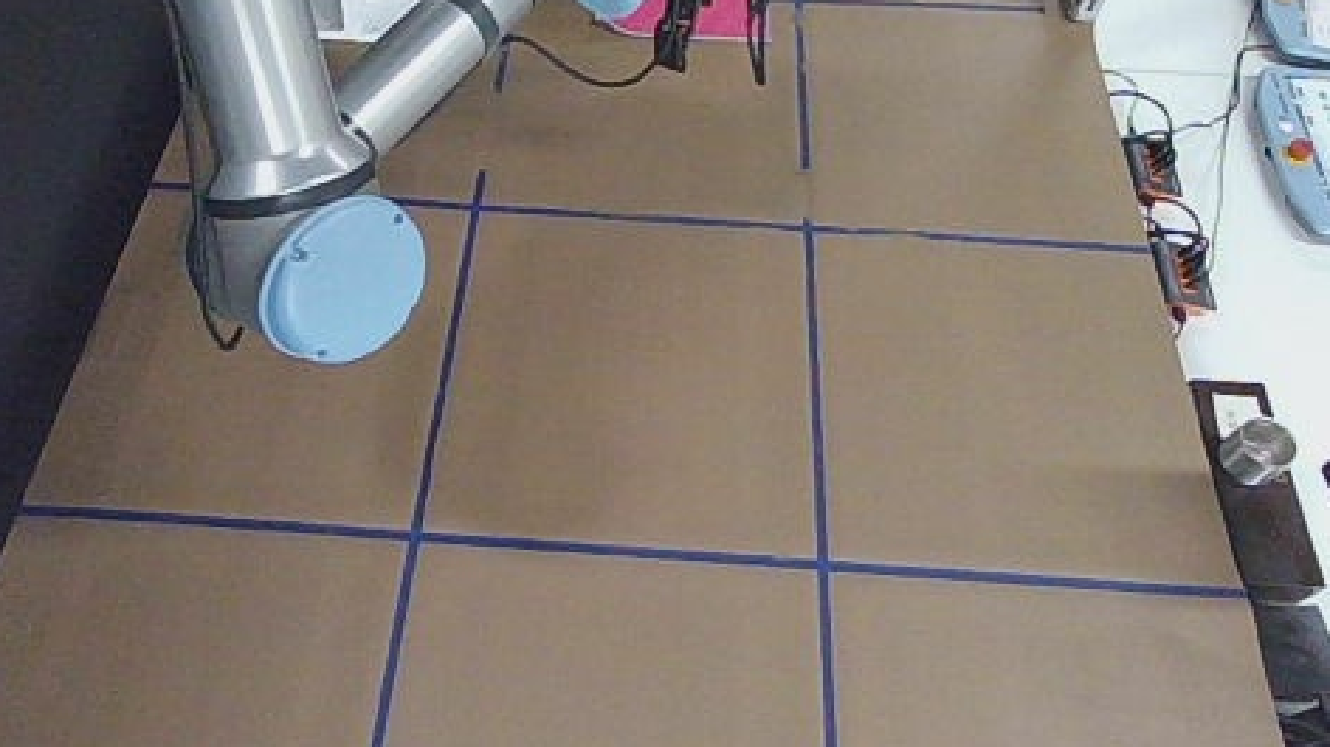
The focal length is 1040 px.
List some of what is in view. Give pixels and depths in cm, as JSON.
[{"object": "black tray", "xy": [1266, 536], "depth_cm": 106.1}, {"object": "metal cup", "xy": [1260, 449], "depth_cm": 109.6}]
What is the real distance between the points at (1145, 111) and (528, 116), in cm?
86.8
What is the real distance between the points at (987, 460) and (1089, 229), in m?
0.345
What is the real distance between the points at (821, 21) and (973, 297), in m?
0.470
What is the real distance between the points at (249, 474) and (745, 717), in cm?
53.9
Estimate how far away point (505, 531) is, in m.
1.028
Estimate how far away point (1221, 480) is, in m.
1.073
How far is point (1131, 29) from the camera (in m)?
1.578
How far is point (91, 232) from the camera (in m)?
1.325
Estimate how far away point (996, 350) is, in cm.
114.5
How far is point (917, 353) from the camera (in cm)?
114.3
